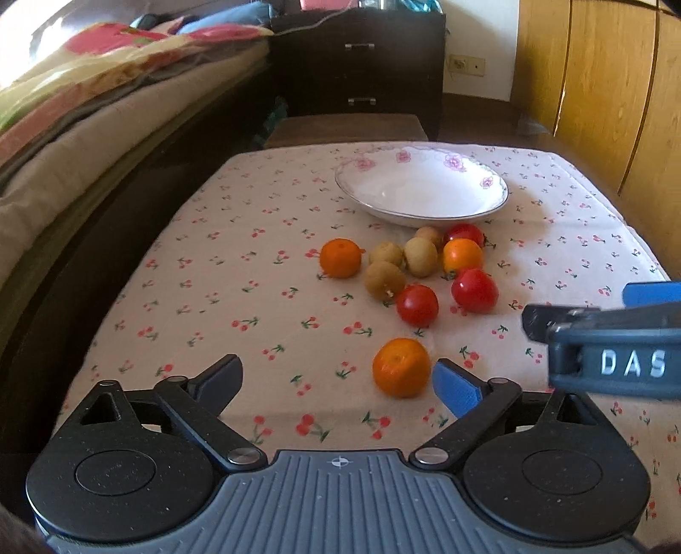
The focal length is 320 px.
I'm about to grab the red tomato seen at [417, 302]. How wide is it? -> about 1.1 inches
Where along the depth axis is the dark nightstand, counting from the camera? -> about 32.7 inches
